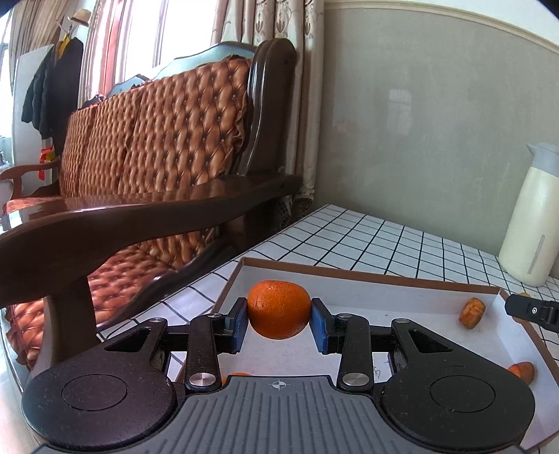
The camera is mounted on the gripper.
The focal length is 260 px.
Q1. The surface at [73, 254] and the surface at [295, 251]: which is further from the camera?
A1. The surface at [295, 251].

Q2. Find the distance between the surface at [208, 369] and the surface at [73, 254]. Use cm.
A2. 23.3 centimeters.

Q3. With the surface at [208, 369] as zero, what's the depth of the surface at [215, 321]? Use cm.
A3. 3.6 centimeters.

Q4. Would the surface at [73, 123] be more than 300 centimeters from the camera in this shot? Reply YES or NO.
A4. NO.

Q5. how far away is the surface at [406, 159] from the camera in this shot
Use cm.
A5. 52.5 centimeters.

